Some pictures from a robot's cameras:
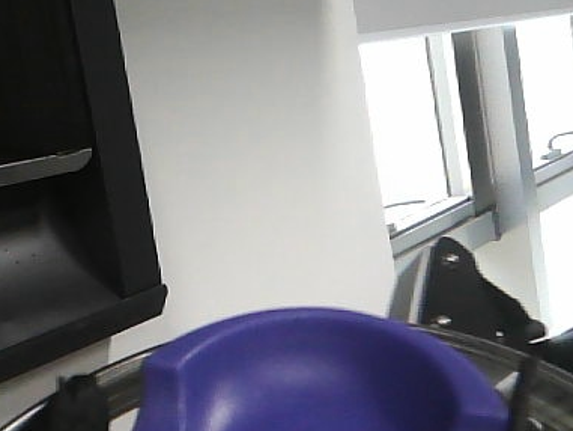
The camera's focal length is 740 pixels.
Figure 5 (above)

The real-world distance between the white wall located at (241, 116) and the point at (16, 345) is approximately 30.5cm.
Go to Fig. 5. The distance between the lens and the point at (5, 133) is 50.1cm.
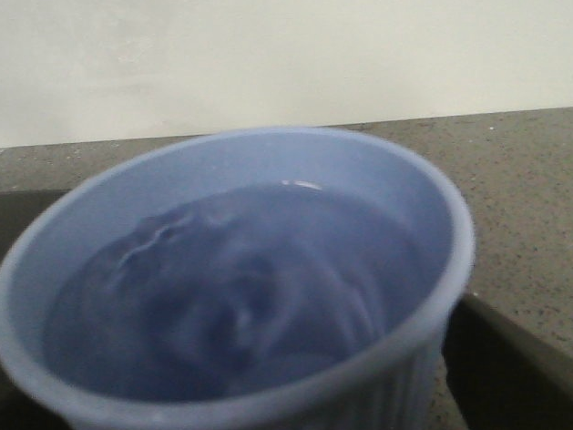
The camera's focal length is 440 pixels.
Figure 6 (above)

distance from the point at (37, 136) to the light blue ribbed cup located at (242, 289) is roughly 39.0cm
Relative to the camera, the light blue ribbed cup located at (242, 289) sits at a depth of 13.1cm.
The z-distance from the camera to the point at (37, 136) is 43.3cm.
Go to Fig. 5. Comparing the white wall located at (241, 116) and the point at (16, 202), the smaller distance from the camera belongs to the point at (16, 202).
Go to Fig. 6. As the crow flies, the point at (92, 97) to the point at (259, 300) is 34.2cm.
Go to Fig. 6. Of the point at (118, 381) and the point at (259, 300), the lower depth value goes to the point at (118, 381).
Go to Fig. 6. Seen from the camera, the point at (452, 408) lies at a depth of 16.4cm.
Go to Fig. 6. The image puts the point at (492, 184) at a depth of 28.9cm.
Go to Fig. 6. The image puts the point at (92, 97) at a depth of 40.1cm.
